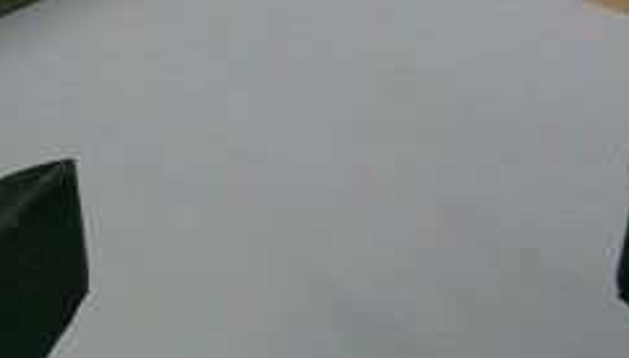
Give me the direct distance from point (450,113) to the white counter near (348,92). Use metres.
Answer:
0.059m.
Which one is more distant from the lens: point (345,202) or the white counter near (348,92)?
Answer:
The white counter near (348,92).
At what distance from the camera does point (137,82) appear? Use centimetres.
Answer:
34.2cm.
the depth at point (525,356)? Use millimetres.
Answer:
217mm.
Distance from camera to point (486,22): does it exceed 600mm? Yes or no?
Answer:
No.
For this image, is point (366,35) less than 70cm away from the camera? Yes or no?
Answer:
Yes.
